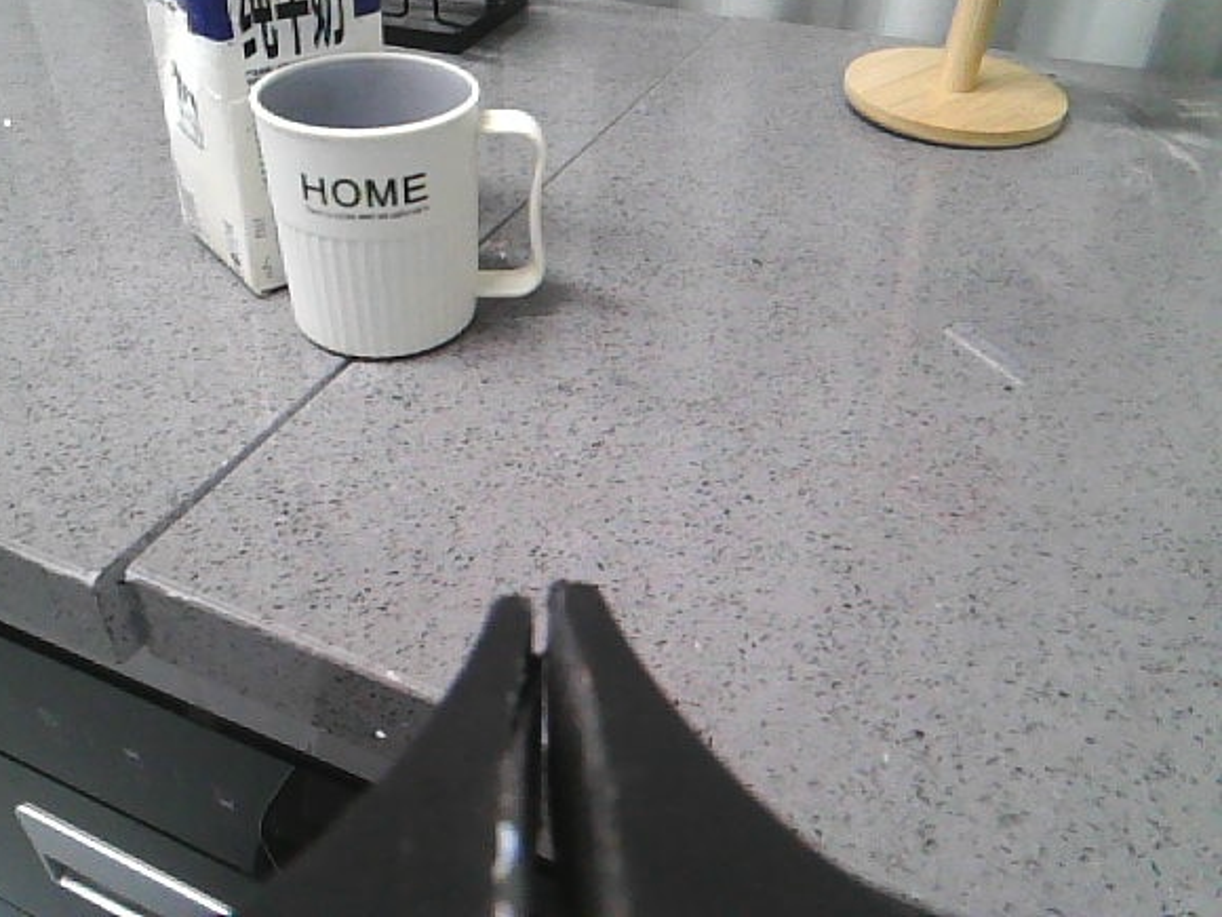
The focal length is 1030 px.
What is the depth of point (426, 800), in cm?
7.3
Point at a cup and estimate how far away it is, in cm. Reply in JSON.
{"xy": [367, 135], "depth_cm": 34.9}
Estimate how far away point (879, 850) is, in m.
0.25
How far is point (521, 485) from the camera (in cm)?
35.0
